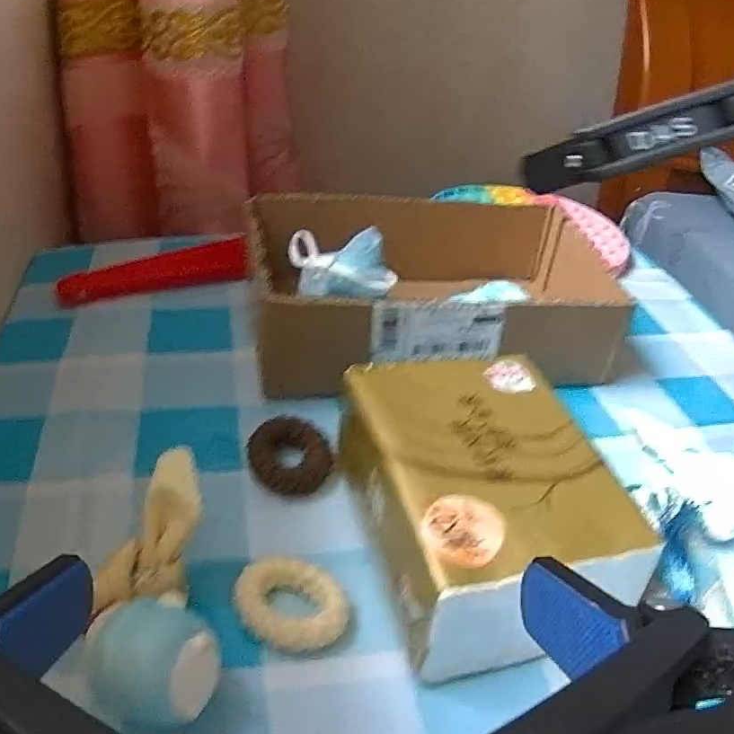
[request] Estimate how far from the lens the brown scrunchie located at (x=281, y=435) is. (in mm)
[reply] About 338 millimeters
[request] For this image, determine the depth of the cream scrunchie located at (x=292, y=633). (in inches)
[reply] About 9.8 inches
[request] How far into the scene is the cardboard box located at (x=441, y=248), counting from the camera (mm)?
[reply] About 473 millimeters
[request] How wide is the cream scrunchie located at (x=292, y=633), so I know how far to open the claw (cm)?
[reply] About 4.8 centimeters
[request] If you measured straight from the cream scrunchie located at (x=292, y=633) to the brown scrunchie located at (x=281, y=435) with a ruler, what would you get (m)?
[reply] About 0.116 meters
